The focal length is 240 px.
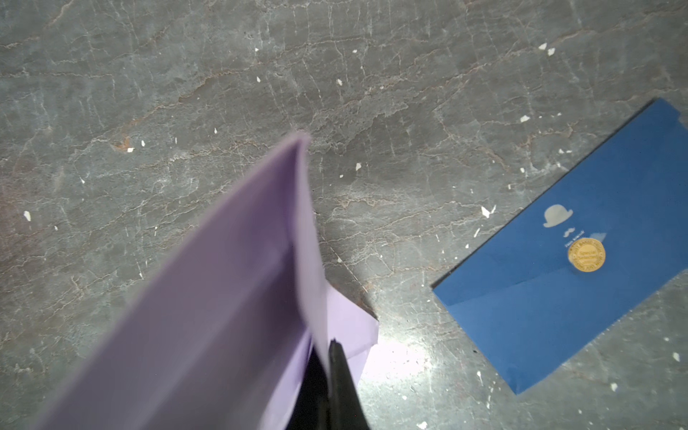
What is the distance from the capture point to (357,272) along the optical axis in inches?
8.23

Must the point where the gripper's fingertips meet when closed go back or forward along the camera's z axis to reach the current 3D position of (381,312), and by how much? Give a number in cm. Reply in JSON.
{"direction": "forward", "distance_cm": 11.3}

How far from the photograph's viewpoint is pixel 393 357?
0.686ft

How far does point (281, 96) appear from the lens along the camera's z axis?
0.685ft

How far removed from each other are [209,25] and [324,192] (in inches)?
6.70

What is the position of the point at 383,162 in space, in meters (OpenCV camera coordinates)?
(0.044, -0.042, 0.204)

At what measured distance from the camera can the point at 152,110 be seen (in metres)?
0.219

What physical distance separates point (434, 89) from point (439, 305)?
0.169 metres

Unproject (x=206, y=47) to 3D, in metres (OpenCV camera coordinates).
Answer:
(-0.110, -0.139, 0.213)

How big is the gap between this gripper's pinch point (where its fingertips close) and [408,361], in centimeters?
14.7

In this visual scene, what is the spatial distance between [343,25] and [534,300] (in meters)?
0.265

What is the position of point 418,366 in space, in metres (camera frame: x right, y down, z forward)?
(0.075, 0.121, 0.207)

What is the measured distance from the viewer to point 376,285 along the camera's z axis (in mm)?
208

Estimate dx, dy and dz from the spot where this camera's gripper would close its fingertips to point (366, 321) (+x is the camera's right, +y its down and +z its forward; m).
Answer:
(0.030, 0.035, 0.115)

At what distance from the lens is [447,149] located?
0.654ft

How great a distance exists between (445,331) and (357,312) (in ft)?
0.248

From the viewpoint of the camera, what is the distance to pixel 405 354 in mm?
208

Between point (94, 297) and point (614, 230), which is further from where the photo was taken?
point (94, 297)

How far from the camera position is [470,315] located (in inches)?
7.86

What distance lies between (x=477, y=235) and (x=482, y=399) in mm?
131

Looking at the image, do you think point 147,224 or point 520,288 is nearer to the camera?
point 520,288

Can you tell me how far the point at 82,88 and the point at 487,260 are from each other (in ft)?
1.280

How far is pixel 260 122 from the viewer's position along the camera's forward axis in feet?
0.692

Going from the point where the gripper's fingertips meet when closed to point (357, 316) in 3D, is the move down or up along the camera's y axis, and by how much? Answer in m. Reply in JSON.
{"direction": "down", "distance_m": 0.032}

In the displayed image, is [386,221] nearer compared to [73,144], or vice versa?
[386,221]
